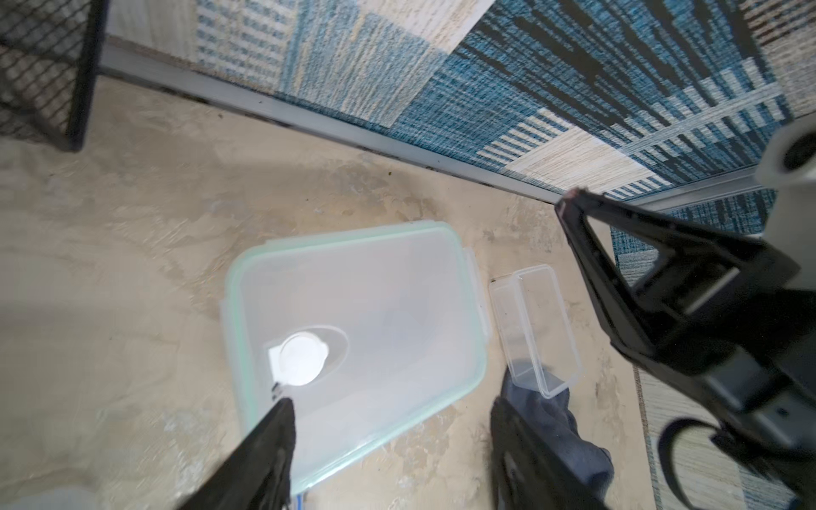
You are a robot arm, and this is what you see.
Q: If the gripper moves 40 centimetres in the direction it points, is it still short of the grey-blue cloth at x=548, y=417, or not? Return a boolean.
A: False
Q: I'm trying to aim at the grey-blue cloth — tell me the sideways and up/down shift. Report lengths in cm. A rough figure will do.
A: Right by 18 centimetres / down by 23 centimetres
